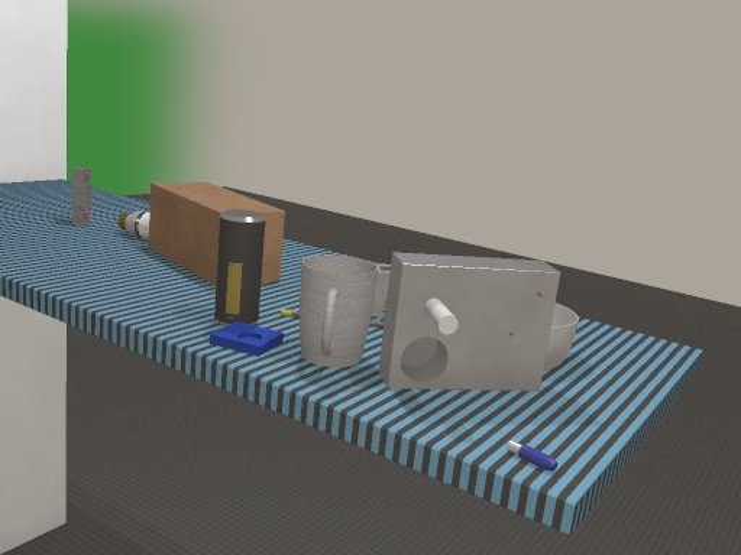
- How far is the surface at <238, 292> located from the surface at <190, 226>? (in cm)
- 25 cm
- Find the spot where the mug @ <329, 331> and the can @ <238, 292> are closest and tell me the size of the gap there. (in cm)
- 8 cm
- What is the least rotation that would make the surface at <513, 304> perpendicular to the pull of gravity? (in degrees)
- 90 degrees
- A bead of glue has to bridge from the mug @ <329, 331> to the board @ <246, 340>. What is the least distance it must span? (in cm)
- 3 cm
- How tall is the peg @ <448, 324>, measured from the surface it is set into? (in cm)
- 5 cm
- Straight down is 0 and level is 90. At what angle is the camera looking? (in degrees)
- 75 degrees
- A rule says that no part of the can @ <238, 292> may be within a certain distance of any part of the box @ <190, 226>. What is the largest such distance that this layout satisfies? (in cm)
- 11 cm
